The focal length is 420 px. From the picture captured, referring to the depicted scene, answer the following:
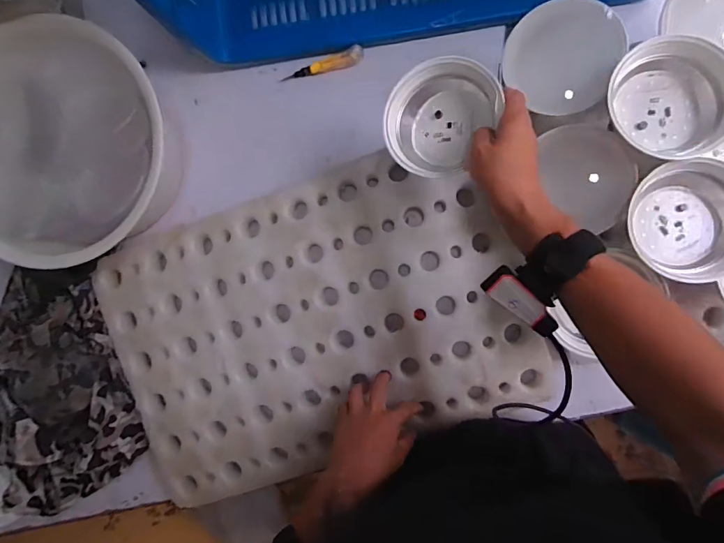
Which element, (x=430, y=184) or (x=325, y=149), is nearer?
(x=430, y=184)

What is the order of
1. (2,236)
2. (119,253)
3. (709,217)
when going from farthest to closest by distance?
(119,253), (2,236), (709,217)

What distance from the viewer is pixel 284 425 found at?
56.8cm

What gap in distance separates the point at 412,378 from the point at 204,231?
342 millimetres

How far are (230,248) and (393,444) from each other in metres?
0.33

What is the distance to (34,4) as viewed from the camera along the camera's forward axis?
0.50m

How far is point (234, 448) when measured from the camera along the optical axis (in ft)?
1.89

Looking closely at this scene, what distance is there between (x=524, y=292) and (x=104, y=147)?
51.7 centimetres

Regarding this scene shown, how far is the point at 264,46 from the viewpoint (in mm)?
562

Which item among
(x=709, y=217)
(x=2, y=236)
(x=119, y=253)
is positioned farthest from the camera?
(x=119, y=253)

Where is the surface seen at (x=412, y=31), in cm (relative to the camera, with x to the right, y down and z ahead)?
(6.4, -30.5, 54.0)

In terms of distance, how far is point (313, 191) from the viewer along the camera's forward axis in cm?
55.4

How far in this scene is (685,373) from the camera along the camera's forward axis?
265mm

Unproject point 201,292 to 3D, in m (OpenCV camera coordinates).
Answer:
(-0.219, 0.028, 0.580)

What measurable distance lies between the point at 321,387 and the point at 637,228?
1.343 ft

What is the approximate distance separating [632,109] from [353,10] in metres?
0.36

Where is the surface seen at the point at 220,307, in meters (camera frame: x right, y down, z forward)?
(-0.195, 0.049, 0.584)

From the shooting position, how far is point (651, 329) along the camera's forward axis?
278mm

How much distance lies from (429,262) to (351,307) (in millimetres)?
119

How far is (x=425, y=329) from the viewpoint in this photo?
1.793 ft

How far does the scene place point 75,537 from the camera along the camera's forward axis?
1423mm

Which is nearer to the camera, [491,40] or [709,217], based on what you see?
[709,217]
